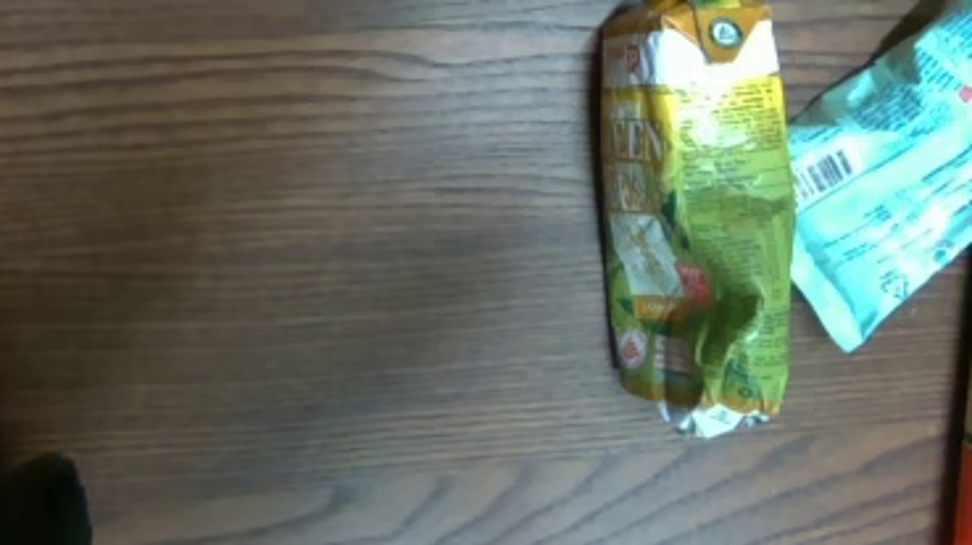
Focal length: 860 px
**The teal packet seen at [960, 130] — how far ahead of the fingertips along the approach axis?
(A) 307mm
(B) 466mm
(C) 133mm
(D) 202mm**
D

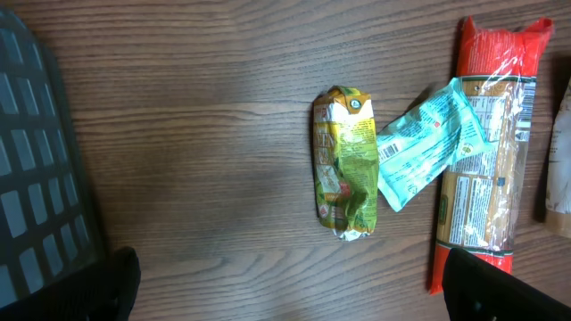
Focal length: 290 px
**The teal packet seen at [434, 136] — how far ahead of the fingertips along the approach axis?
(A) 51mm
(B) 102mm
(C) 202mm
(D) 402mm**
C

